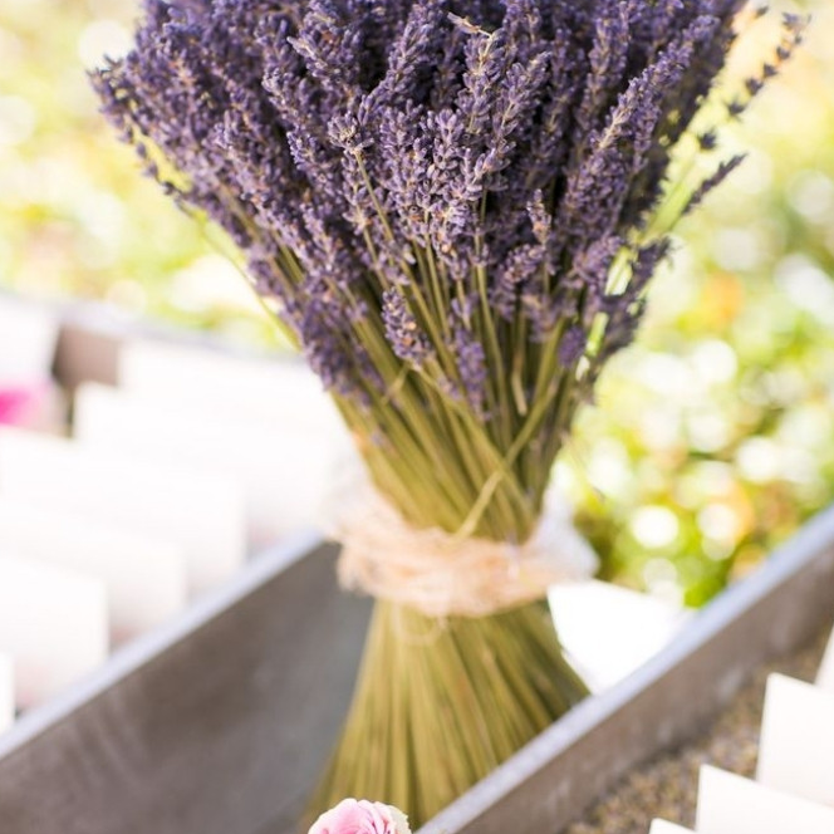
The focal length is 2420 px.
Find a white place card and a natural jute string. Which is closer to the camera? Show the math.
White place card: pixel (128, 496), depth ≈ 90.9 cm
Natural jute string: pixel (449, 559), depth ≈ 81.2 cm
Comparison: 81.2 < 90.9
Closer to the camera: natural jute string
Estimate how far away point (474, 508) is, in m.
0.798
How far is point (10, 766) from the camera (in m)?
0.778
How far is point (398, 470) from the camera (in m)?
0.797
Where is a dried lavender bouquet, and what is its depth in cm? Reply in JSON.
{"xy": [441, 241], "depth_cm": 69.4}
